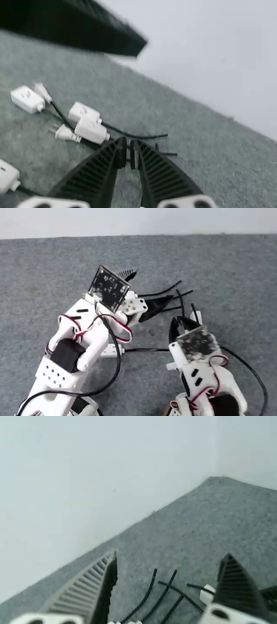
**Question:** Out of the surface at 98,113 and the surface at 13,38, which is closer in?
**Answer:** the surface at 98,113

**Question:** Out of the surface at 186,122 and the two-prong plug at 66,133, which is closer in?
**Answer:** the two-prong plug at 66,133

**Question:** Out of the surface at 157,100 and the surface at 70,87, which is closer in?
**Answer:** the surface at 70,87

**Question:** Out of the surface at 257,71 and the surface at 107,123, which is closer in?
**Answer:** the surface at 107,123

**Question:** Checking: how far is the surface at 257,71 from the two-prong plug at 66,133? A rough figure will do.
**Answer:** 41 cm

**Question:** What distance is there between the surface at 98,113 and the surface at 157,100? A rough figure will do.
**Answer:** 16 cm

